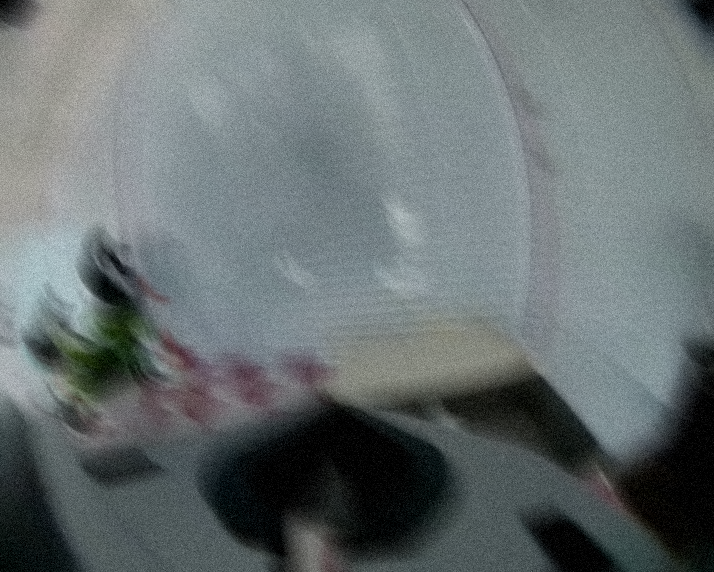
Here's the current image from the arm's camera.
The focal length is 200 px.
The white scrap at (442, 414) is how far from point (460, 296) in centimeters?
23.1 cm
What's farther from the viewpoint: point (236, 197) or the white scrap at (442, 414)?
point (236, 197)
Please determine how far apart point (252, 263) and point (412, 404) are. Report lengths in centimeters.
41.4 cm
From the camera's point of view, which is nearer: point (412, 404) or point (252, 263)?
point (412, 404)
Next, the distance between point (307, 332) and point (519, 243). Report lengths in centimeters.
45.5 cm
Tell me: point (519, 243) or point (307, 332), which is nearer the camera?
point (519, 243)
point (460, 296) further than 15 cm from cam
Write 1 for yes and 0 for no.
1
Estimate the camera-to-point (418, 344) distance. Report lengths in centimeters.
27.3 cm
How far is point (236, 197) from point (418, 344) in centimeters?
46.6 cm
